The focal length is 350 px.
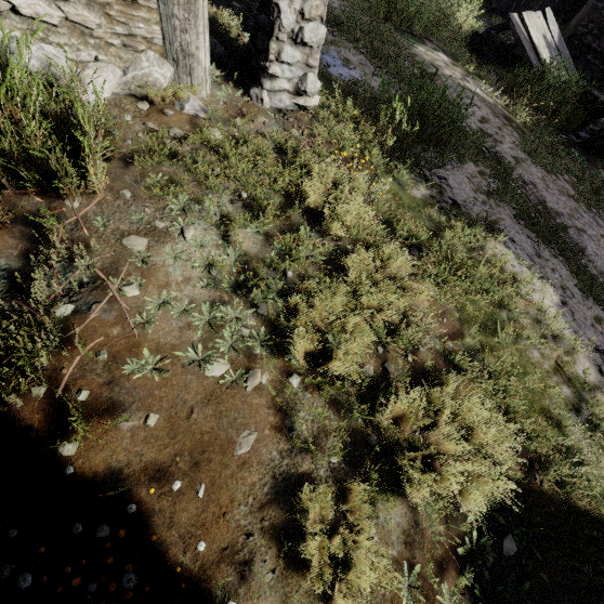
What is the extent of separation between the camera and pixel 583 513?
2.48 m

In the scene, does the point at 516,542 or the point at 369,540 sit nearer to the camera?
the point at 369,540

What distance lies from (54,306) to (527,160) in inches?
255

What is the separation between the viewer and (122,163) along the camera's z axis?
2889 mm

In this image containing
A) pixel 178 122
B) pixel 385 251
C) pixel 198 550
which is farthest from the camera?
pixel 178 122

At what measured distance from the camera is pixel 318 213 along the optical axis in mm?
3358

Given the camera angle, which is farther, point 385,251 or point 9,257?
point 385,251

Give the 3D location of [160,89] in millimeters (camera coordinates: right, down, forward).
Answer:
(-1358, -2040, 3338)

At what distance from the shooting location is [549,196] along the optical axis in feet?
16.7

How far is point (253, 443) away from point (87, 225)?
194cm

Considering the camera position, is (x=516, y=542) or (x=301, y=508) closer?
(x=301, y=508)

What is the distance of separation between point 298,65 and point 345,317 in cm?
303

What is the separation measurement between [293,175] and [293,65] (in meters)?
1.50

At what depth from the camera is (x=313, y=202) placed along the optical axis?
3.24 meters

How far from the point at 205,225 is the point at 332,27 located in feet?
15.7

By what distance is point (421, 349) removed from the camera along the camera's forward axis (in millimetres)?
2868

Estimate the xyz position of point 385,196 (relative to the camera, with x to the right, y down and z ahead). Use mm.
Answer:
(930, -1171, 3891)

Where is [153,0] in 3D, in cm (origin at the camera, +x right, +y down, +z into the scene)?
(-128, -260, 301)

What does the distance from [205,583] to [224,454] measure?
1.95ft

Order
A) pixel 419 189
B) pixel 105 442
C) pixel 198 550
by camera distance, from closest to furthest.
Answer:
pixel 198 550 < pixel 105 442 < pixel 419 189

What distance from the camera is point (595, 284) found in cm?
413

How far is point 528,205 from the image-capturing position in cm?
466

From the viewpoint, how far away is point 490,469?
2322 millimetres
